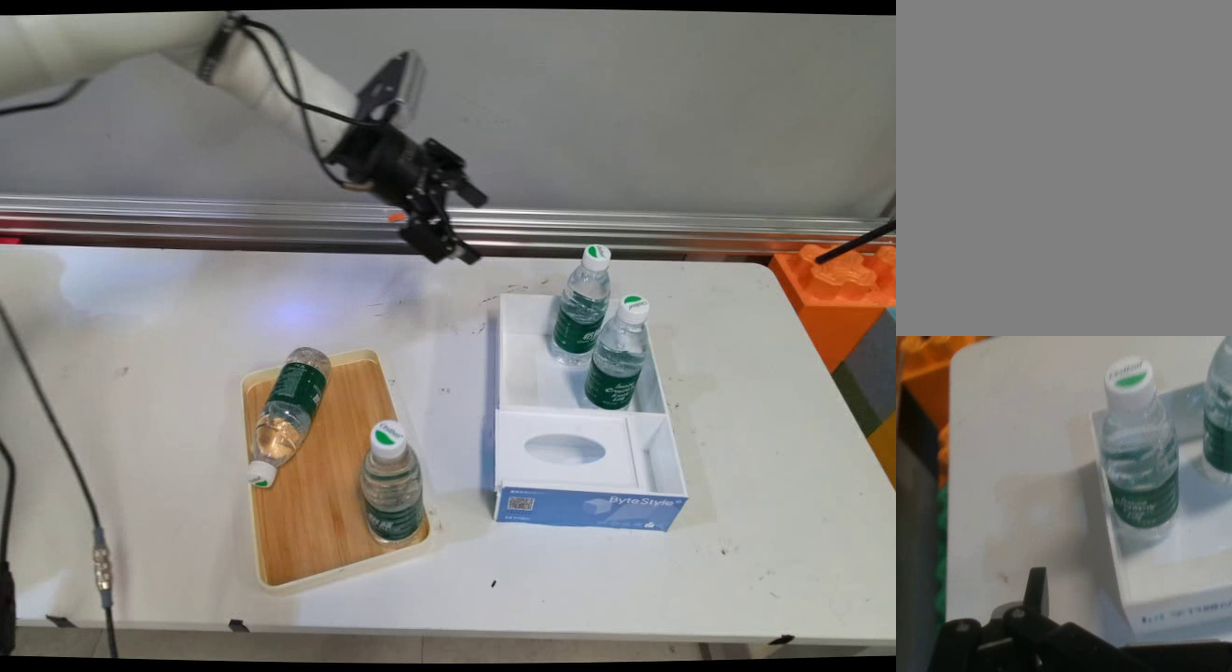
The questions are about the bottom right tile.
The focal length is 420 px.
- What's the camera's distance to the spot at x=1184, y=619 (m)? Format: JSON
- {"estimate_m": 0.351}
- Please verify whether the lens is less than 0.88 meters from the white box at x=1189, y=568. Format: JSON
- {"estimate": true}
